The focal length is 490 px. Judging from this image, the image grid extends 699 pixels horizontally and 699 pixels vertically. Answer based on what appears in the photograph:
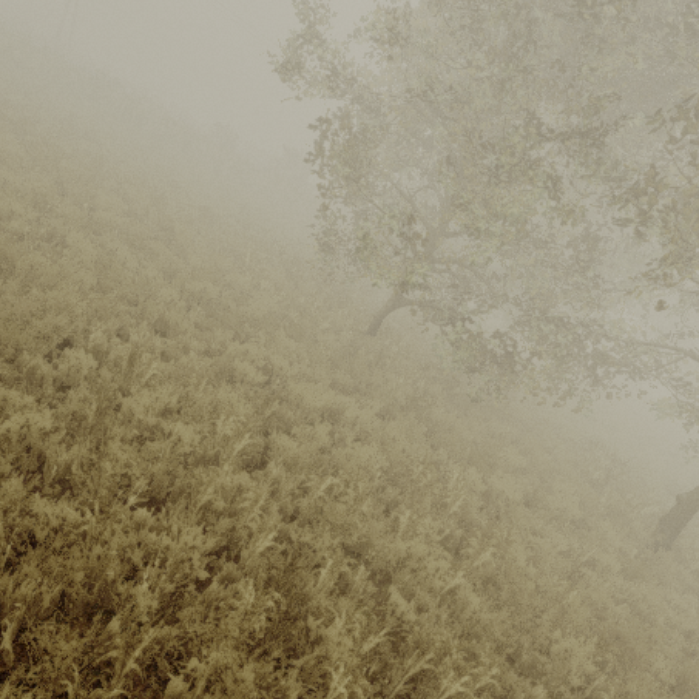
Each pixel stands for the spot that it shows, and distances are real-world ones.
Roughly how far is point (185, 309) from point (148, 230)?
4142 mm

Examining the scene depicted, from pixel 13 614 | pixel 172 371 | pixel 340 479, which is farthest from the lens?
pixel 172 371

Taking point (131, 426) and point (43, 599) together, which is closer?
point (43, 599)

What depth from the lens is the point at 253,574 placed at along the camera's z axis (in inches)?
189

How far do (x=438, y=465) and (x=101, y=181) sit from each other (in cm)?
1295

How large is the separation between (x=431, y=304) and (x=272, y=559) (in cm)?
881

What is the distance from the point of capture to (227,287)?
11.9 metres

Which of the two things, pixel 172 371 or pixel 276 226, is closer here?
pixel 172 371

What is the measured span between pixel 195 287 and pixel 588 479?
1016 centimetres

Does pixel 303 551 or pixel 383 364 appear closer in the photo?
pixel 303 551

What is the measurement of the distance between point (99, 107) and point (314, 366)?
26.5 m

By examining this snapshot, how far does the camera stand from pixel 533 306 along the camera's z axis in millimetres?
12408

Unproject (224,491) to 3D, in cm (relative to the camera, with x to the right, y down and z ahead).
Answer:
(-130, 150, 528)

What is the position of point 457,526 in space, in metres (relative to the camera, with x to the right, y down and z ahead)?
(1.55, 2.53, 6.91)

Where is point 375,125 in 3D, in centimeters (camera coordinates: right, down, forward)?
(71, -576, 1276)

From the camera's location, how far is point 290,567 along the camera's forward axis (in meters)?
4.53

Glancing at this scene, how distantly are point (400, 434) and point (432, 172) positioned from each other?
8.21 m

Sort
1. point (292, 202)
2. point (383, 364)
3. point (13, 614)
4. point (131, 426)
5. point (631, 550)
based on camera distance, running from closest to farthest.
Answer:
point (13, 614), point (131, 426), point (631, 550), point (383, 364), point (292, 202)

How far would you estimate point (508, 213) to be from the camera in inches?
331

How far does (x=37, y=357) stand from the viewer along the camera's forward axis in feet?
19.4

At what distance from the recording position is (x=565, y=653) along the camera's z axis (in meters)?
5.52

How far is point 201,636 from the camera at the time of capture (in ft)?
12.4

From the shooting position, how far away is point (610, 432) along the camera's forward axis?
17.2m
